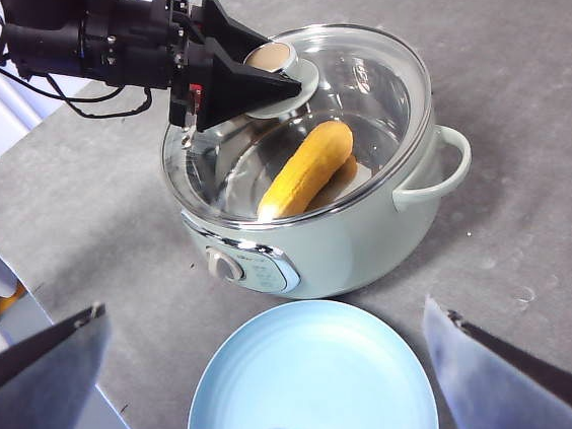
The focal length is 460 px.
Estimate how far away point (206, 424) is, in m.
0.391
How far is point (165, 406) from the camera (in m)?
0.425
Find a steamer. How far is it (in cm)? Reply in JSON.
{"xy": [344, 249], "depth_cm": 35.3}
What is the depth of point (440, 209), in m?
0.447
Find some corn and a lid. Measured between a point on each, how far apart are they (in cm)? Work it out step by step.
Corn: pixel (305, 170), depth ≈ 42.0 cm
Lid: pixel (374, 77), depth ≈ 42.1 cm
Offset across the image ≈ 10.6 cm
Depth offset = 42.1 − 42.0 = 0.1 cm
Total distance = √(offset across the image² + depth offset²) = √(10.6² + 0.1²) = 10.6 cm
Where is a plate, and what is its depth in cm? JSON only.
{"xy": [313, 392], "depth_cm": 38.2}
